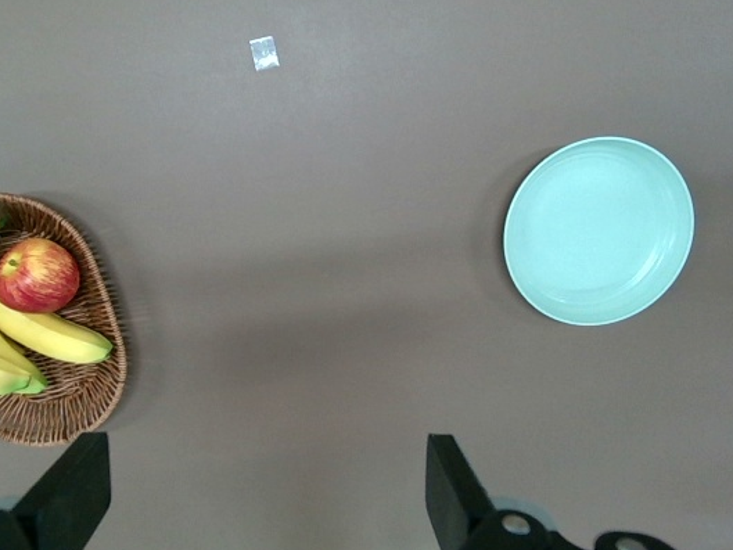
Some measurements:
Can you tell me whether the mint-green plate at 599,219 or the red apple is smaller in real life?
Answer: the red apple
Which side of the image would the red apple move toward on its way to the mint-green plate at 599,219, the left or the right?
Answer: right
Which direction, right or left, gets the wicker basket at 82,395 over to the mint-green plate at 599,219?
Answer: right
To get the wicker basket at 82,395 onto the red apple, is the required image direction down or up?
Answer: up
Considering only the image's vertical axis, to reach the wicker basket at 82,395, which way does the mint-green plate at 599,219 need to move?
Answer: down
